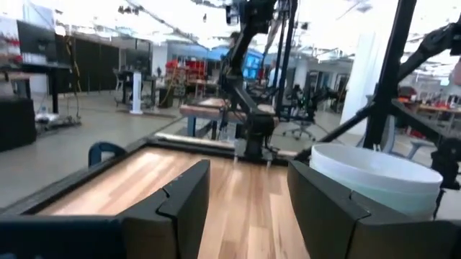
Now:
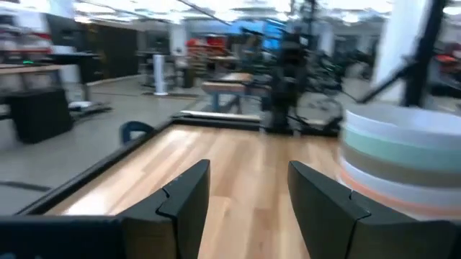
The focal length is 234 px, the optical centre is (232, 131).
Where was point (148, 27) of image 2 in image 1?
[129, 46]
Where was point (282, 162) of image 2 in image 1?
[254, 194]
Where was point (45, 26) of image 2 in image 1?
[17, 34]
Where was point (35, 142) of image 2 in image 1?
out of view
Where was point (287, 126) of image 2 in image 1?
[261, 157]
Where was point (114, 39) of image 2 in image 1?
[93, 53]
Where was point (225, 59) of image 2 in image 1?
[203, 83]
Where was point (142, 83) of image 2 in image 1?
[117, 99]
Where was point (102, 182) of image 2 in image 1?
[65, 206]
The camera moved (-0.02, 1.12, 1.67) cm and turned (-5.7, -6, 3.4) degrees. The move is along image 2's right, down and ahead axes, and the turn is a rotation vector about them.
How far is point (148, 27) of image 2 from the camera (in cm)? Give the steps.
In image 1: (129, 46)
Lens distortion: small
With the camera's turn undone = (129, 46) rotated by (5.7, 6, -3.4) degrees = (148, 28)
Shift in y = 28 - 27 = 1 px, too small to triangulate
Estimated depth ≈ 548.3 cm
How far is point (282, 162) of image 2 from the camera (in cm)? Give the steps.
In image 1: (254, 194)
Lens distortion: small
With the camera's turn undone = (254, 194) rotated by (5.7, 6, -3.4) degrees = (281, 168)
Shift in y = 168 - 162 = 6 px, too small to triangulate
Estimated depth ≈ 55.7 cm
